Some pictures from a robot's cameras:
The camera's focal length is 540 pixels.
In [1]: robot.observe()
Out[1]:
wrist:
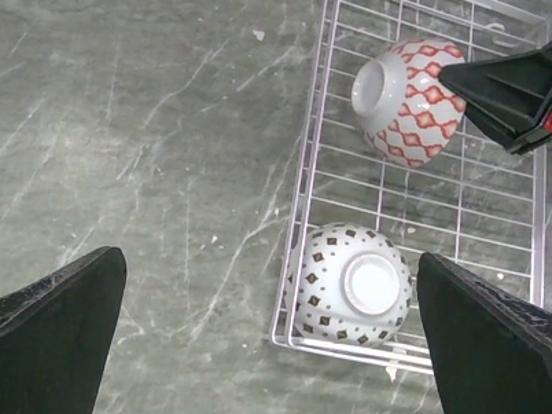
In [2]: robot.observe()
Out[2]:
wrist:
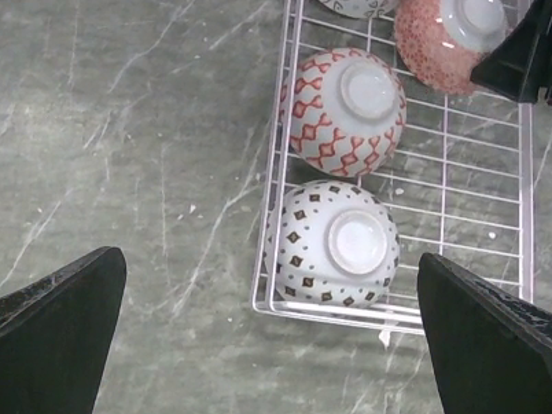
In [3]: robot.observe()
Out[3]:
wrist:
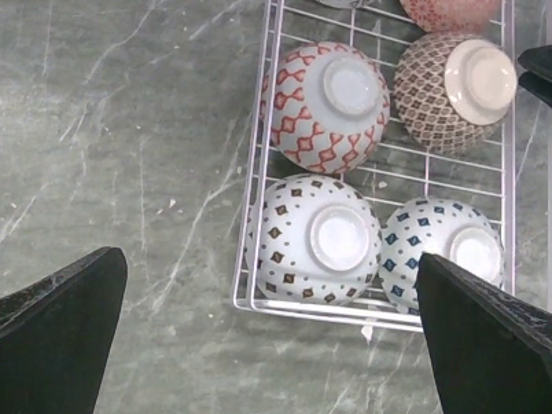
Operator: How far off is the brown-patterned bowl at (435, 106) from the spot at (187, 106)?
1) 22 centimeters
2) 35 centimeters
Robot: 1
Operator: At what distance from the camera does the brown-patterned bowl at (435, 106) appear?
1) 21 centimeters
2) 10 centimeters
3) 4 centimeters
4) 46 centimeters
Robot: 4
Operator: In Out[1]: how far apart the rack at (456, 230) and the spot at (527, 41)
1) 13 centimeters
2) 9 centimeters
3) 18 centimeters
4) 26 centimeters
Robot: 4
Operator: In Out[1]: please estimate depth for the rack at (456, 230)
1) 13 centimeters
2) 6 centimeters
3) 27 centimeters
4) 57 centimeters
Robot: 4
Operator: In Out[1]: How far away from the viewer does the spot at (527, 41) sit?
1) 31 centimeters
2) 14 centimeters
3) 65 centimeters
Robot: 3
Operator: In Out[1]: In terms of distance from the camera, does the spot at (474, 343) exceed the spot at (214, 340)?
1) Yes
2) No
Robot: 2
